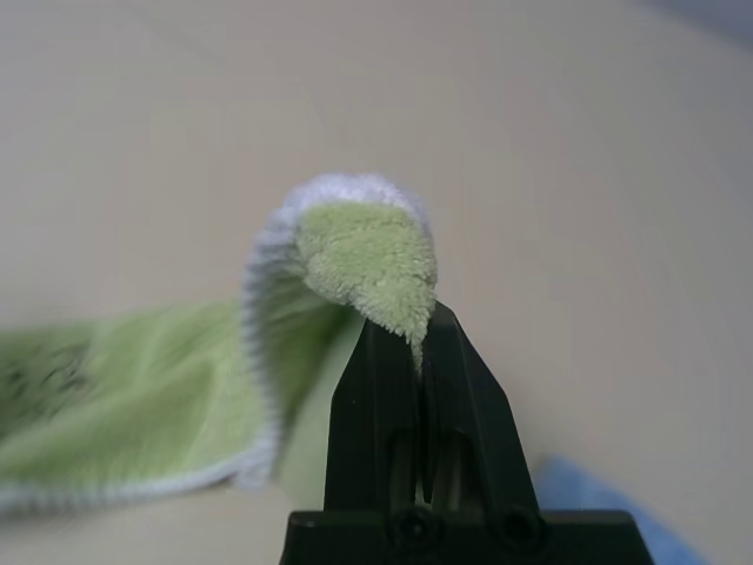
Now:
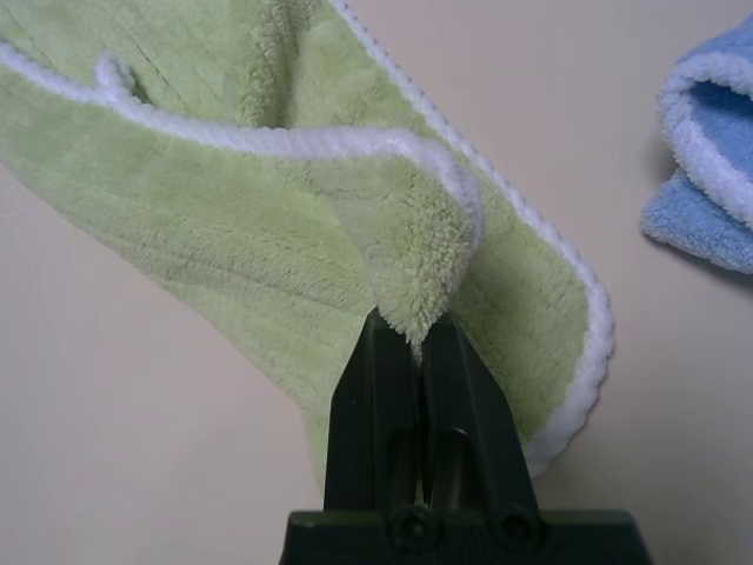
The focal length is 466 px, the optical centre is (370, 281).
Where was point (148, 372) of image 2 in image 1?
out of view
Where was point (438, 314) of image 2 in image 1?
moved
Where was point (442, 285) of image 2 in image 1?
moved
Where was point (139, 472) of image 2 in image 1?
out of view
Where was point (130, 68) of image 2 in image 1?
out of view
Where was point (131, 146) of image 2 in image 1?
out of view
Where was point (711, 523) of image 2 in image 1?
out of view
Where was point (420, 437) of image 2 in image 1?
on the gripper
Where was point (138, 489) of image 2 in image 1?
out of view
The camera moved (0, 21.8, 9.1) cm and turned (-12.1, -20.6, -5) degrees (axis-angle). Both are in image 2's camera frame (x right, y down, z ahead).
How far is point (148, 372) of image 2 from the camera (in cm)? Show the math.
In image 1: out of view, so can't triangulate
Depth: about 20.1 cm
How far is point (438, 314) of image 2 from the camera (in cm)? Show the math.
In image 1: it moved, so can't triangulate
Depth: about 10.9 cm
